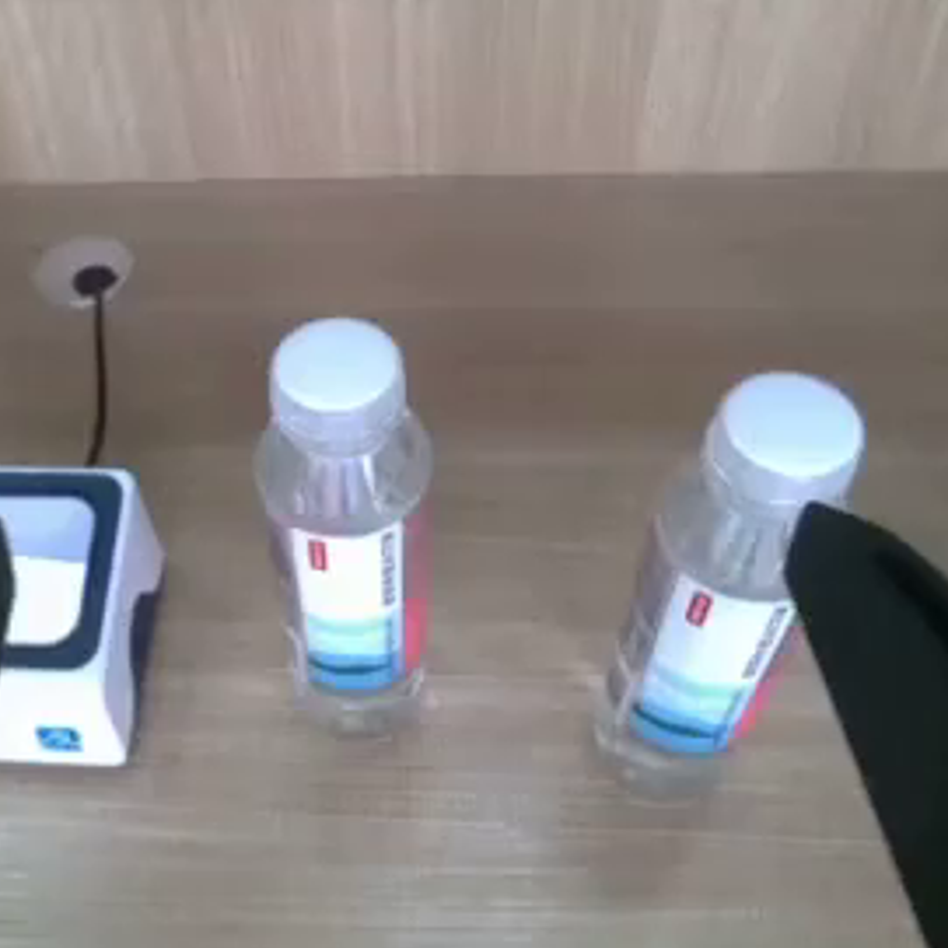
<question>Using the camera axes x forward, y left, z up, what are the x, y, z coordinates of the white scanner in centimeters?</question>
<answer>(49.4, 10.1, 4.2)</answer>
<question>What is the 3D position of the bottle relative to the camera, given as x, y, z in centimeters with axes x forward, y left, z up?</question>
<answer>(36.1, -1.2, 4.6)</answer>
